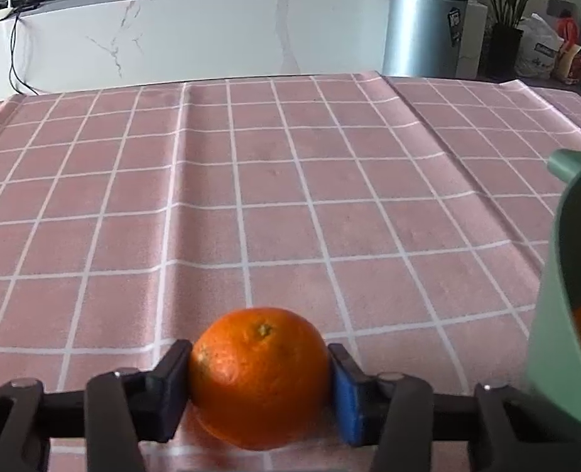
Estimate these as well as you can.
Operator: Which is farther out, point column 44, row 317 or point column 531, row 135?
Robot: point column 531, row 135
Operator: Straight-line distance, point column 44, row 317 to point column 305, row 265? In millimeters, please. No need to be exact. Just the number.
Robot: 122
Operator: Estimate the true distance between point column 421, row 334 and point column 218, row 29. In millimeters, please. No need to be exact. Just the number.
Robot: 1458
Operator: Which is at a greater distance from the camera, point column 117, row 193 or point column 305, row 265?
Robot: point column 117, row 193
